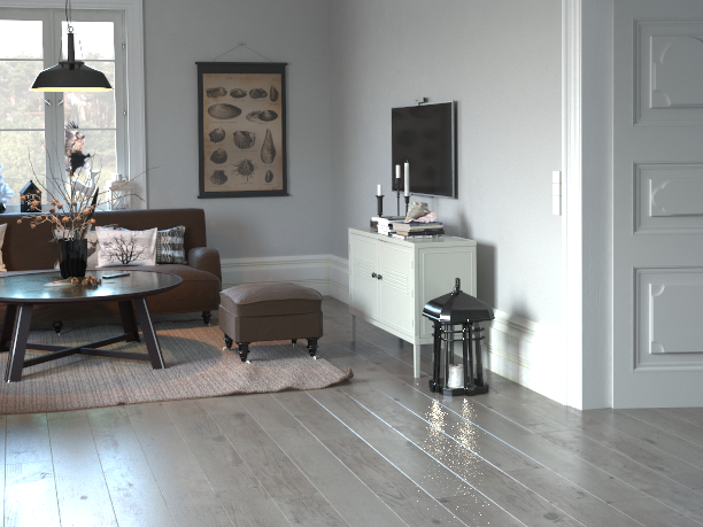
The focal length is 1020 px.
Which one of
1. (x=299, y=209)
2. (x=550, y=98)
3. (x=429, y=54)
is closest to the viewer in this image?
(x=550, y=98)

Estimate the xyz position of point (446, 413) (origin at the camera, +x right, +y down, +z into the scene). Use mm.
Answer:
(457, 725, 5025)

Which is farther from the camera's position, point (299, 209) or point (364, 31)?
point (299, 209)

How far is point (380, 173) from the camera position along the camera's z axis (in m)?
7.63

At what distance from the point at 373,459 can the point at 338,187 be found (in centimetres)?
455

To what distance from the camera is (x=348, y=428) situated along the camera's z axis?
4.77 metres

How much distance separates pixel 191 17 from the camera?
8276 millimetres

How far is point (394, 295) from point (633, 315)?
58.0 inches

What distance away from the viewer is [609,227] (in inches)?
198

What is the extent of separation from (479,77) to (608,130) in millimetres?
1193

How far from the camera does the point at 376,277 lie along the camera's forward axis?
6299 millimetres

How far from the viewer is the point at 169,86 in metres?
8.29

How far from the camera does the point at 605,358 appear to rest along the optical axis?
510cm

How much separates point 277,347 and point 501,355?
1.53m

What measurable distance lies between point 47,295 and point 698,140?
3540mm

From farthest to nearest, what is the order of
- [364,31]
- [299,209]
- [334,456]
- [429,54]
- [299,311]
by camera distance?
[299,209] → [364,31] → [429,54] → [299,311] → [334,456]

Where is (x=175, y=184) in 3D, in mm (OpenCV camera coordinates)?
(-1466, -658, 8395)

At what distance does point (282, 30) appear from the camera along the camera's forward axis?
8534 mm

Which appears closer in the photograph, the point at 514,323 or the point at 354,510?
the point at 354,510

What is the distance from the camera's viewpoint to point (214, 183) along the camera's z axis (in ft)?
27.8

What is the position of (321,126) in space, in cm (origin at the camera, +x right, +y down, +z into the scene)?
(-26, -118, 874)

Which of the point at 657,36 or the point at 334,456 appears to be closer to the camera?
the point at 334,456

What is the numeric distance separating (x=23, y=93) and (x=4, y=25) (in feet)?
1.81
